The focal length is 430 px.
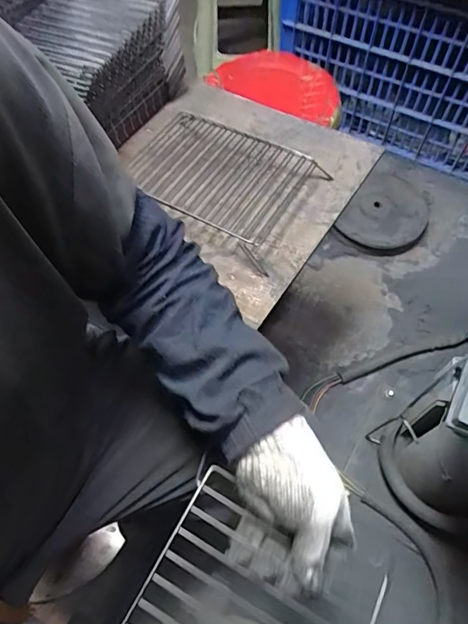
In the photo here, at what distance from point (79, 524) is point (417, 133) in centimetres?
144.5

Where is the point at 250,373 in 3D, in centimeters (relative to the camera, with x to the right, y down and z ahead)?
(1.4, 5.3, 37.1)

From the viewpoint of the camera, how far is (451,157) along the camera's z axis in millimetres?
1433

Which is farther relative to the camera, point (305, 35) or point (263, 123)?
point (305, 35)

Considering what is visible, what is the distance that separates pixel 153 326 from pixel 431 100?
4.332ft

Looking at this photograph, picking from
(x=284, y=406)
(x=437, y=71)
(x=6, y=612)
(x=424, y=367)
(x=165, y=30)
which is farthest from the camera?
(x=437, y=71)

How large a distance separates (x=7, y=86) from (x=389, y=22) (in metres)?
1.287

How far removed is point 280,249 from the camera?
615mm

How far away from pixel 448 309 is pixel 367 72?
2.424ft

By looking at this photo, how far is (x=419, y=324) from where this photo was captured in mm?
1125

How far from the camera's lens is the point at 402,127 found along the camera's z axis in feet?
4.647

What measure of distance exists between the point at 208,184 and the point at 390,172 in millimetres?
865

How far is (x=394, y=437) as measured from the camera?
2.932ft

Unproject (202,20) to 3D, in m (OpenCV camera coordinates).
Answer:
(-0.101, -0.926, 1.374)

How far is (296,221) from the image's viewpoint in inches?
25.21

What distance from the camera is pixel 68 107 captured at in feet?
0.907

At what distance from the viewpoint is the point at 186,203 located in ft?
2.155

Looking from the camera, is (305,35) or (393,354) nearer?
(393,354)

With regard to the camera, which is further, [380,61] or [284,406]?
[380,61]

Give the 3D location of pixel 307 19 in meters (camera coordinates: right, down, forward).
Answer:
(0.226, -0.902, 1.334)

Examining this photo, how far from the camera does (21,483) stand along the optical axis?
0.336 meters

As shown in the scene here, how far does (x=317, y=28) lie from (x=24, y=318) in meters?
1.371

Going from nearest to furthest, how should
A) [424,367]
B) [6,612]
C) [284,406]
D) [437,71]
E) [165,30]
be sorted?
[284,406]
[6,612]
[165,30]
[424,367]
[437,71]
